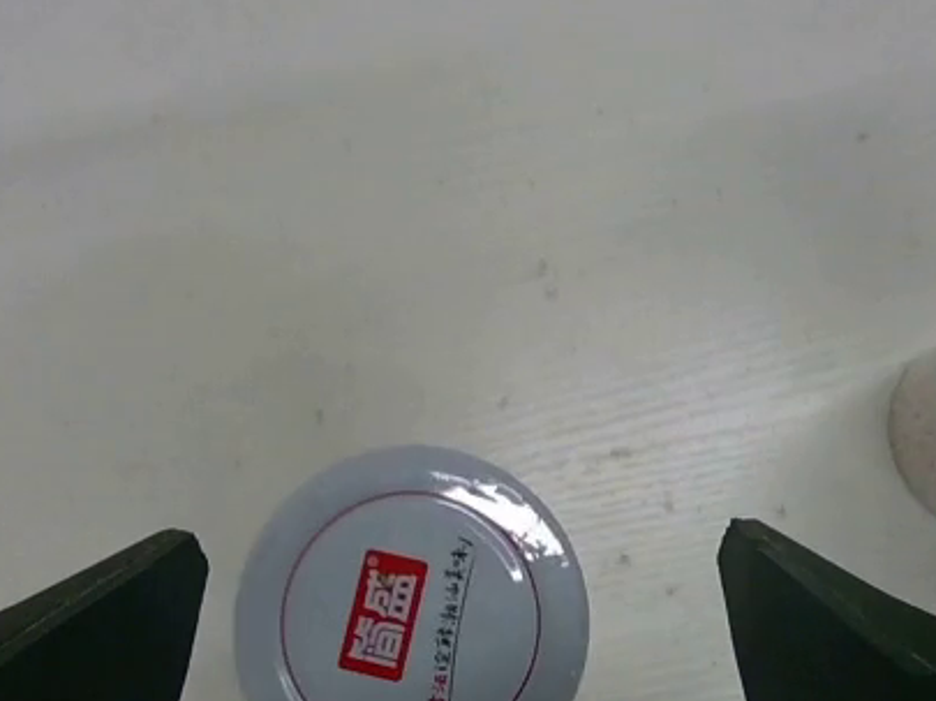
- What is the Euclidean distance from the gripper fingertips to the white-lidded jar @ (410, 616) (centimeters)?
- 1.7 cm
